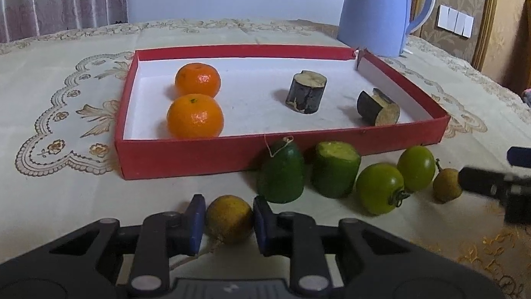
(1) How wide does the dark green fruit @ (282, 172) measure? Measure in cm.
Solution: 2.9 centimeters
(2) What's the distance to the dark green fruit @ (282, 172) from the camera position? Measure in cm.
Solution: 17.5 centimeters
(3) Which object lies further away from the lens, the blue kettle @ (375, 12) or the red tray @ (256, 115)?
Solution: The blue kettle
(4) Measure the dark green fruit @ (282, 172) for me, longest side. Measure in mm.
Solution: 44 millimeters
